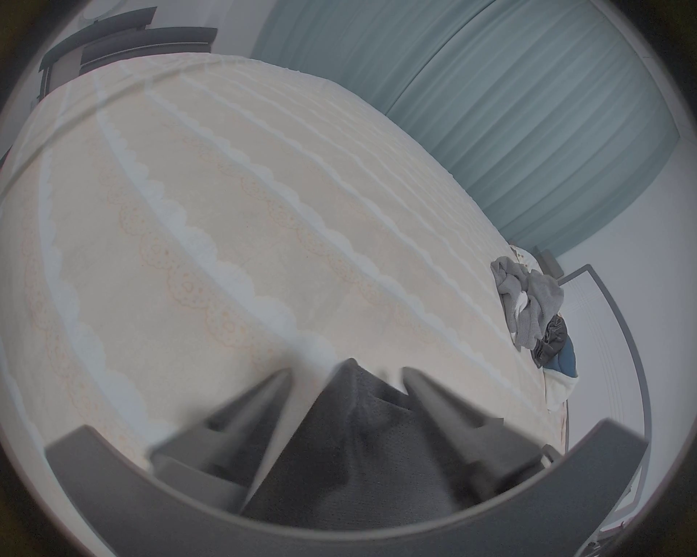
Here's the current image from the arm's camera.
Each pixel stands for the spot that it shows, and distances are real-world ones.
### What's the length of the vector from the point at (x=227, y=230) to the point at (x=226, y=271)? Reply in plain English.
Straight-line distance, the point at (x=227, y=230) to the point at (x=226, y=271): 2.8 centimeters.

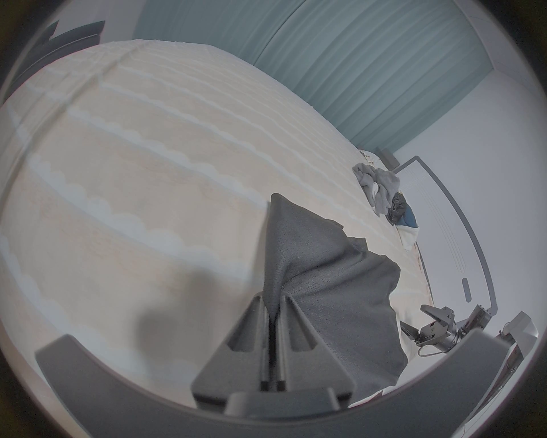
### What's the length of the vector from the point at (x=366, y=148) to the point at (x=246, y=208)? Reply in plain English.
Straight-line distance, the point at (x=366, y=148) to the point at (x=246, y=208): 187.6 centimeters.

